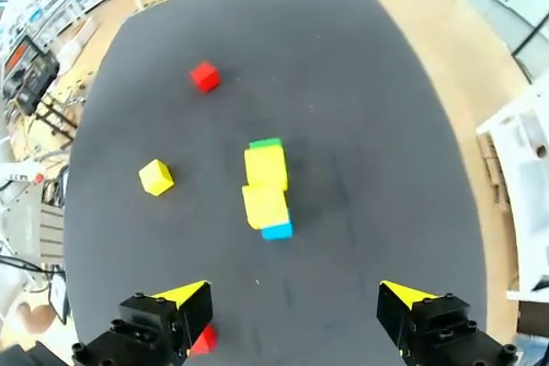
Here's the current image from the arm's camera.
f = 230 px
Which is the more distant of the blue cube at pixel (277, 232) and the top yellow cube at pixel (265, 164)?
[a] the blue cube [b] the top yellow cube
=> [a] the blue cube
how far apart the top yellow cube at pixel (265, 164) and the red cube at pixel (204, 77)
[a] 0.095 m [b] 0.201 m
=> [b] 0.201 m
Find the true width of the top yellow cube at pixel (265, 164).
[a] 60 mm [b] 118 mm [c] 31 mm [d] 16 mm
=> [c] 31 mm
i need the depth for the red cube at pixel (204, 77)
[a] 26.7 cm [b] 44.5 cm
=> [a] 26.7 cm
